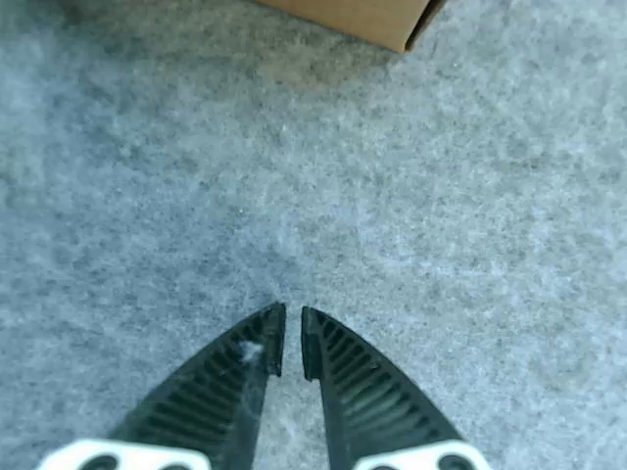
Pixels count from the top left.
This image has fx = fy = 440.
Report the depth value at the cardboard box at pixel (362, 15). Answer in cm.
It's about 13.4 centimetres away.
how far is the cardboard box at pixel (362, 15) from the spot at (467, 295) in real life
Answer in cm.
Approximately 9.2 centimetres.
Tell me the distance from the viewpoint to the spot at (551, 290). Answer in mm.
About 143 millimetres from the camera.
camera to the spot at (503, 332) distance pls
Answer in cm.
Estimated at 14.0 centimetres.
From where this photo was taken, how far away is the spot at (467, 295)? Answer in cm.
Looks like 14.0 centimetres.
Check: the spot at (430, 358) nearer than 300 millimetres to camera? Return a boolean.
True
